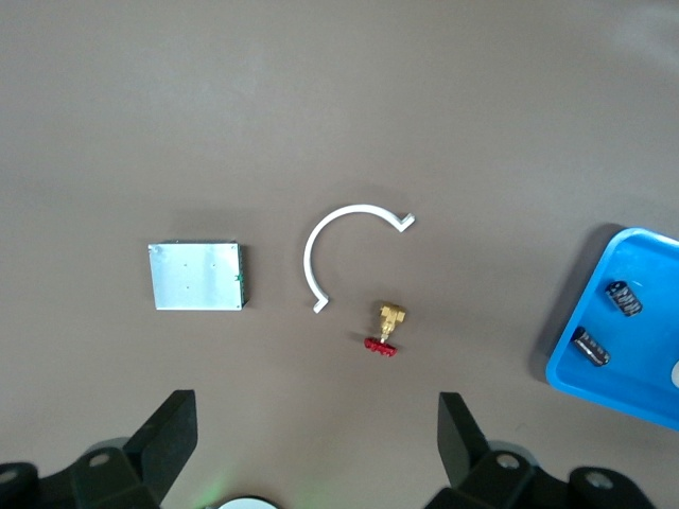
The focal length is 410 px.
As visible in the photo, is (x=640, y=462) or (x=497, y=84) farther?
(x=640, y=462)

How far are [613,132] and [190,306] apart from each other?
0.649 meters

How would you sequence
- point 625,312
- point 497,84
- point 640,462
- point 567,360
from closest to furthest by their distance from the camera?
point 497,84
point 625,312
point 567,360
point 640,462

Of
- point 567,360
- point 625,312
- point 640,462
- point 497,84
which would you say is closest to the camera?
point 497,84

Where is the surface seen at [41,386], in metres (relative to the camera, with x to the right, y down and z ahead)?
(-0.503, 0.213, 0.681)

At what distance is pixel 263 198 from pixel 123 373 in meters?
0.376

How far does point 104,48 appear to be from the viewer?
22.09 inches

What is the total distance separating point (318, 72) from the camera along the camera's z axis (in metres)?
0.559

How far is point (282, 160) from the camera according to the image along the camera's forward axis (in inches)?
23.14

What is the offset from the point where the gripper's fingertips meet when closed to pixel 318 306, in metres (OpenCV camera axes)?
(-0.026, 0.010, 0.453)

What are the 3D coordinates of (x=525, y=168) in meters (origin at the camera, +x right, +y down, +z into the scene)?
(0.258, -0.128, 0.578)

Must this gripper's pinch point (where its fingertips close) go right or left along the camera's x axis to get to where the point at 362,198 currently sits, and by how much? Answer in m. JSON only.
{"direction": "right", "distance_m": 0.038}

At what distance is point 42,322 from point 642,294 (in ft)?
3.054

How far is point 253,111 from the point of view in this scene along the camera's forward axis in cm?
57.4

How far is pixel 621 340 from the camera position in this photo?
62.5 cm

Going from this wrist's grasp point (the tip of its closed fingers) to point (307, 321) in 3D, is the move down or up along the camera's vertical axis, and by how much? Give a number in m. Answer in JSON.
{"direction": "down", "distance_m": 0.036}

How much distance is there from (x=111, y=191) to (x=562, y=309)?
0.699m

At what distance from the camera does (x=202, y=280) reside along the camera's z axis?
596 mm

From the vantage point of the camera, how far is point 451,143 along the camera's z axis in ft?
1.884

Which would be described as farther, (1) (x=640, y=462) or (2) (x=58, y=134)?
(1) (x=640, y=462)

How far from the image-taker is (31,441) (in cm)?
70.5

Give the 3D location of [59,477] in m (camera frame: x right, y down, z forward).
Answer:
(-0.073, 0.057, 0.106)

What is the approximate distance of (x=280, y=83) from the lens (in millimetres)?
564

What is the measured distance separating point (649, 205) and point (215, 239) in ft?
2.074

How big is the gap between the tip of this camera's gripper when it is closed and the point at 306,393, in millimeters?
530

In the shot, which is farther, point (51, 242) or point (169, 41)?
point (51, 242)

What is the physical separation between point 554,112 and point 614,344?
0.361 meters
